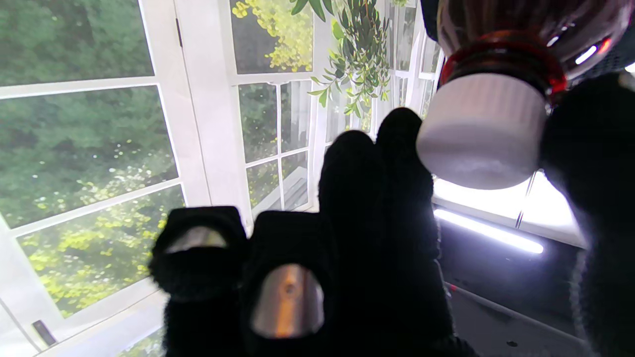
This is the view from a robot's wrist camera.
In the actual world, the spot at pixel (x=557, y=269) is how far from the spot at pixel (x=524, y=267)? Answer in inches. Roughly is fine. Reply in plain English.
Answer: Best guess: 10 inches.
Camera distance of the spot at pixel (x=285, y=133)? Answer in inches. Roughly is fine. Reply in plain English.
Answer: Its depth is about 25 inches.
Camera-to-spot at pixel (x=524, y=267) range? Answer in inches. Roughly is fine. Reply in plain English.
Answer: Maybe 95 inches.
Please tell me the depth of the spot at pixel (x=99, y=271) as seen from the camera. Answer in inches. Roughly is fine. Reply in plain English.
Answer: I'd estimate 17 inches.
If I'm looking through this camera, how far away is the spot at pixel (x=139, y=60)? Answer in inches. Roughly is fine. Reply in plain English.
Answer: Roughly 15 inches from the viewpoint.
Give the depth of the spot at pixel (x=21, y=297) relative to the camera. Answer in inches. Roughly is fine. Reply in plain English.
Answer: It's about 15 inches away.
Estimate the true distance between the spot at pixel (x=285, y=133) and the spot at pixel (x=139, y=60). Answer in inches. Roughly is fine. Reply in plain English.
Answer: The distance is about 12 inches.
How far does the camera sit from the spot at pixel (x=557, y=269)? Answer in inches. Roughly is fine. Reply in plain English.
Answer: 87 inches.
